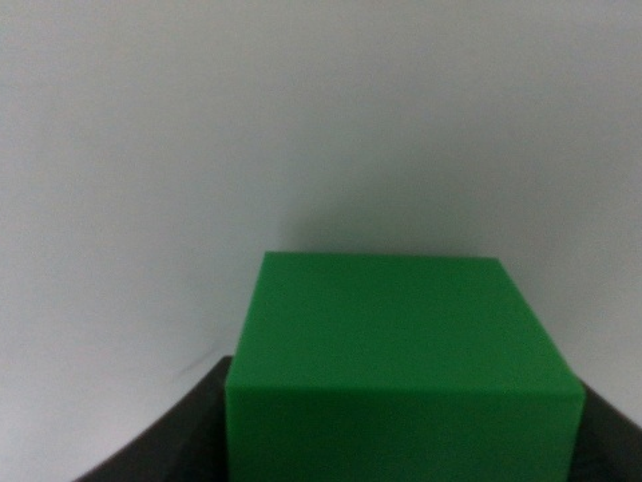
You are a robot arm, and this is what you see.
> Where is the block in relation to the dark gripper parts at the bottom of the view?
The block is between the two dark gripper parts.
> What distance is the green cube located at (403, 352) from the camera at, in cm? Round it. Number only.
9
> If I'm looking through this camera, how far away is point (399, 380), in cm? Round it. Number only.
8
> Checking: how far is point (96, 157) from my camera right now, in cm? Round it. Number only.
12
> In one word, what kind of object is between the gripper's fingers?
Block
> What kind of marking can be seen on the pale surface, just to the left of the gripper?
A faint dark smudge or scuff
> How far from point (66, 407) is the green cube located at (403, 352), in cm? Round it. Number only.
9
